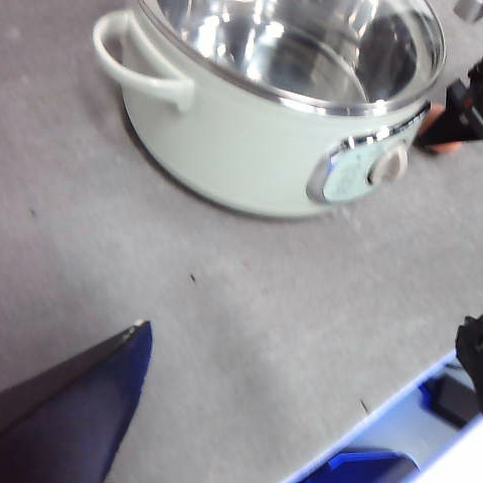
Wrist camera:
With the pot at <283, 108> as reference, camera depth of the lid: farther.
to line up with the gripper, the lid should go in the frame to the left.
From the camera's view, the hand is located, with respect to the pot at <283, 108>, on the right.
